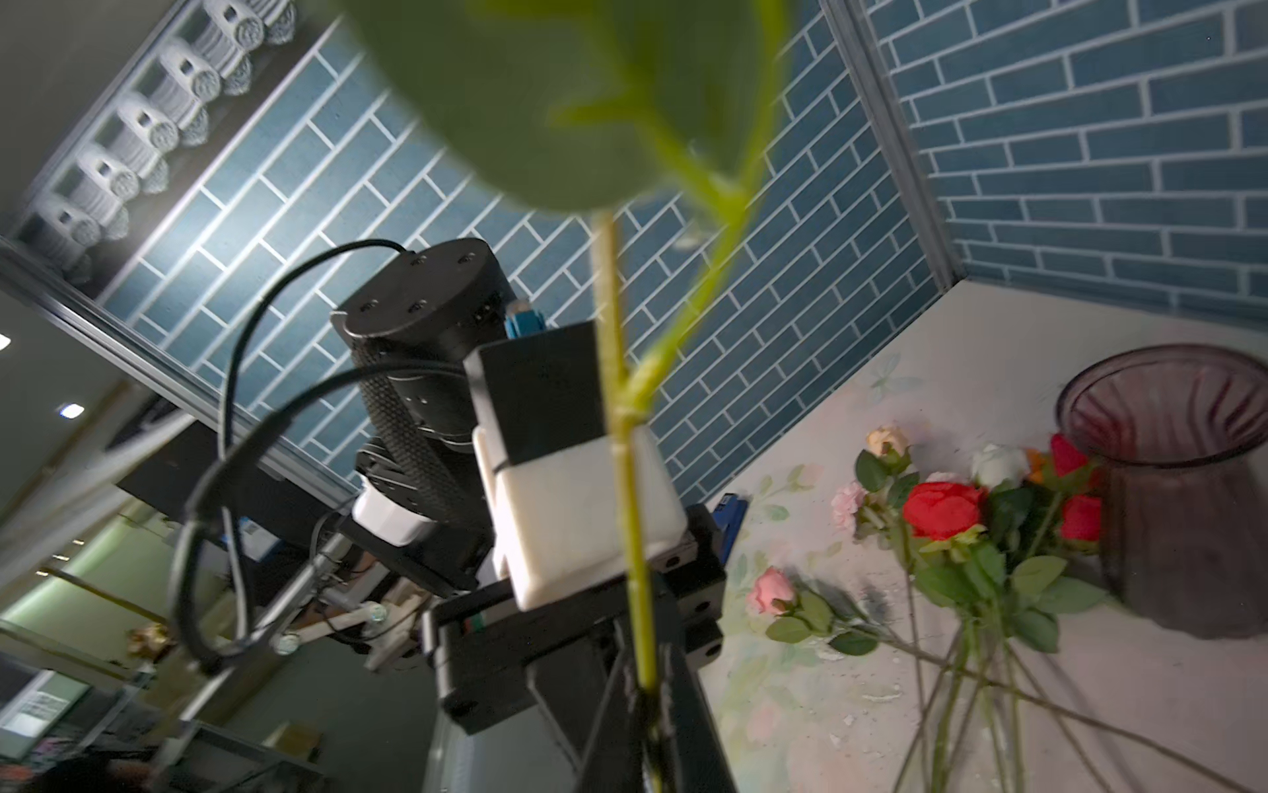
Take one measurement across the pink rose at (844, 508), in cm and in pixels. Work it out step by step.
True span ≈ 5.8 cm
Edge pixels: (838, 527), (854, 482)
Apparent span = √((854 − 838)² + (527 − 482)²) = 48 px
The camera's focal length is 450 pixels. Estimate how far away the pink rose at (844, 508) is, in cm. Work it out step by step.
Depth = focal length × true span / apparent span = 450 × 5.8 / 48 = 54.4 cm
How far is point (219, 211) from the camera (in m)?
0.572
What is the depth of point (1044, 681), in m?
0.395
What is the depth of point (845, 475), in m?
0.675
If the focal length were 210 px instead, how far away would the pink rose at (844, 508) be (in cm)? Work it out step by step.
Depth = focal length × true span / apparent span = 210 × 5.8 / 48 = 25.4 cm
